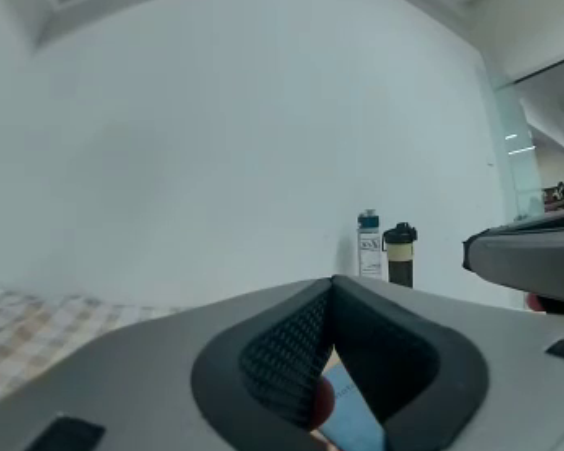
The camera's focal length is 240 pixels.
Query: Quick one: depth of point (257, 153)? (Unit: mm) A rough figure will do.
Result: The camera is 751 mm from point (257, 153).
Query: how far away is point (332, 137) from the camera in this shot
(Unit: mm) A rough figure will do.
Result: Close to 837 mm.
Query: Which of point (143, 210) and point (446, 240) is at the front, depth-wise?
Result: Point (143, 210) is nearer the lens.
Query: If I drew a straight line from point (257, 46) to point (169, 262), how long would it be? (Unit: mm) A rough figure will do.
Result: ~758 mm
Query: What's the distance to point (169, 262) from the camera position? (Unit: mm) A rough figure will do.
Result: About 686 mm from the camera.
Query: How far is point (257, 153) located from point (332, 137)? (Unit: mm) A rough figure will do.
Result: My estimate is 290 mm.
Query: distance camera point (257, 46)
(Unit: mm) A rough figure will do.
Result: That's 727 mm.
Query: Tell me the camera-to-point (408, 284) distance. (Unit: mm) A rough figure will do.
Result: It's about 691 mm away.
